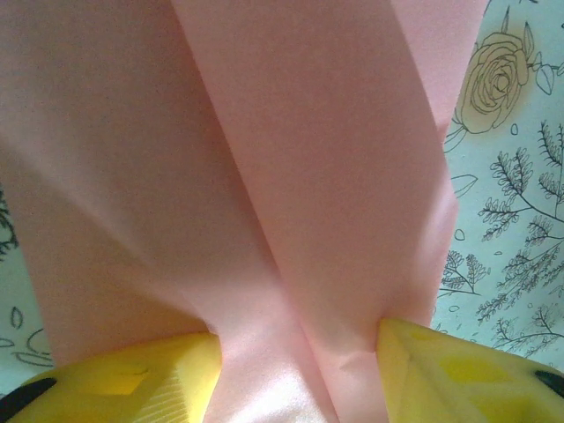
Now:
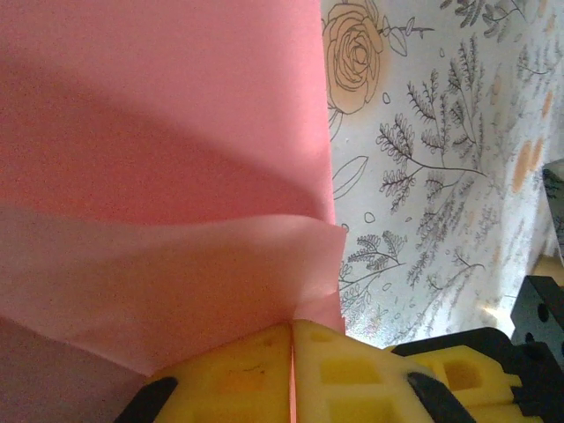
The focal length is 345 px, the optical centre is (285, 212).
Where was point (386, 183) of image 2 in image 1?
[487, 209]
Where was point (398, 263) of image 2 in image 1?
[473, 292]
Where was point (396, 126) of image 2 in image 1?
[515, 159]
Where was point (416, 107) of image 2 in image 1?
[543, 146]
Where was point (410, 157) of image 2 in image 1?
[520, 193]
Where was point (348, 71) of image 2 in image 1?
[485, 95]
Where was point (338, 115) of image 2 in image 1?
[462, 131]
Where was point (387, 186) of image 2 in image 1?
[487, 212]
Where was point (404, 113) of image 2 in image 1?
[528, 149]
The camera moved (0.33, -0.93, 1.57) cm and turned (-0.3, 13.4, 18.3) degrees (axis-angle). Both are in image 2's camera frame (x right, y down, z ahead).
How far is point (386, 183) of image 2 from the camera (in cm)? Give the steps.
In image 1: (487, 209)
Lens distortion: small
With the camera's turn undone = (487, 209) rotated by (0.3, -13.4, -18.3) degrees = (381, 162)
Parallax in y = 162 − 183 = -21 px
Pixels from centre = 162 − 212 = -50 px
Depth = (focal length × move down − pixels from centre × move ahead) ÷ parallax = (345 × (-0.93) − (-50) × 1.57) ÷ (-21) = (-320.85 − (-78.5)) ÷ (-21) = -242.35 ÷ (-21) = 11.5 cm
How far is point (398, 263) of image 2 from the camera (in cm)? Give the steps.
In image 1: (473, 292)
Lens distortion: small
With the camera's turn undone = (473, 292) rotated by (0.3, -13.4, -18.3) degrees = (393, 238)
Parallax in y = 238 − 263 = -25 px
Pixels from centre = 238 − 212 = 26 px
Depth = (focal length × move down − pixels from centre × move ahead) ÷ parallax = (345 × (-0.93) − 26 × 1.57) ÷ (-25) = (-320.85 − 40.82) ÷ (-25) = -361.67 ÷ (-25) = 14.5 cm
